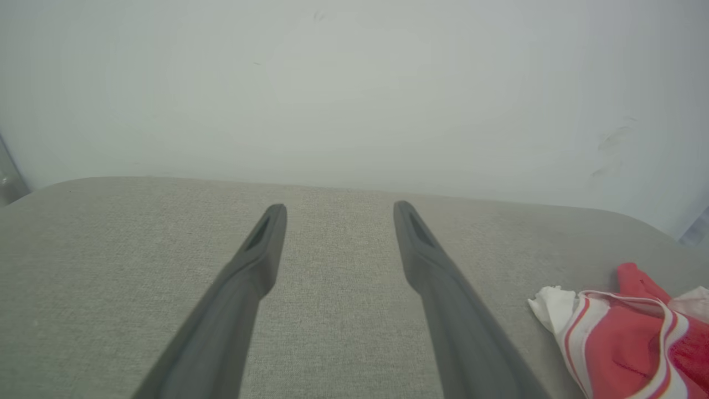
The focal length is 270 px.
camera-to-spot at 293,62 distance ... 51.4cm
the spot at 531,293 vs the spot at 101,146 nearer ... the spot at 531,293
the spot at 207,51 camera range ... 49.2cm
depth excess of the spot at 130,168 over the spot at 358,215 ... 20.9cm
